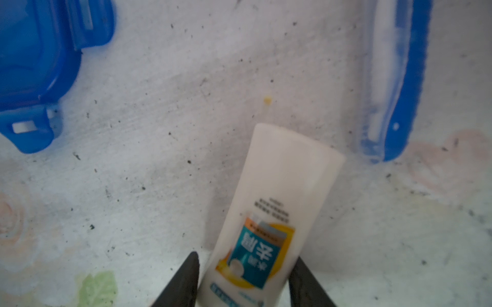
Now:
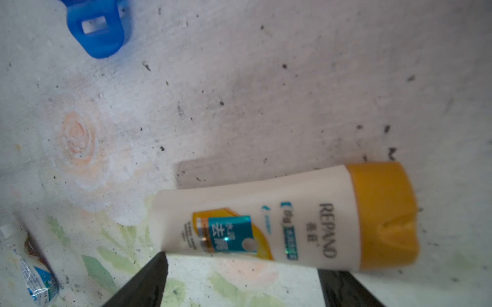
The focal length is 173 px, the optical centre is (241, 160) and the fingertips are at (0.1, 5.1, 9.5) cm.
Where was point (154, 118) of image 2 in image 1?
[84, 200]
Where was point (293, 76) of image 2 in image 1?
[196, 169]
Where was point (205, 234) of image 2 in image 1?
out of view
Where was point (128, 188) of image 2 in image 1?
[58, 266]
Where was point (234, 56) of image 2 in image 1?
[151, 152]
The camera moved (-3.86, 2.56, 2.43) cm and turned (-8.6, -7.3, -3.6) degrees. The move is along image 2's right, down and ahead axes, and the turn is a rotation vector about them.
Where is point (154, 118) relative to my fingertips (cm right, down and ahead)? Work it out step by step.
Match in image 1: (84, 200)
Lens distortion: small, but non-square pixels can throw off triangulation
Estimated depth ≈ 11.3 cm
Right of the camera ≈ -5.7 cm
Down from the camera ≈ -2.5 cm
Offset = (right, down, depth) − fingertips = (-5.7, -2.5, 11.3) − (0.1, 5.1, 9.5) = (-5.8, -7.6, 1.8) cm
Would the fingertips close on that exact spot? no
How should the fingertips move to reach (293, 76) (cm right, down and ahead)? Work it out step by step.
Match in image 1: (196, 169)
Lens distortion: small
Without the rotation = (196, 169) rotated by (8.6, 7.3, 3.6) degrees = (219, 141)
Shift in x = 219 − 293 = -74 px
Pixels from centre = 219 − 241 = -22 px
Depth = (focal length × move right − pixels from centre × move ahead) / shift = (173 × (-3.86) − (-22) × 2.43) / (-74) = (-667.78 − (-53.46)) / (-74) = -614.32 / (-74) = 8.3 cm
Right of the camera ≈ 2.5 cm
Down from the camera ≈ -3.8 cm
Offset = (right, down, depth) − fingertips = (2.5, -3.8, 8.3) − (0.1, 5.1, 9.5) = (2.4, -8.9, -1.2) cm
Would the fingertips close on that exact spot? no
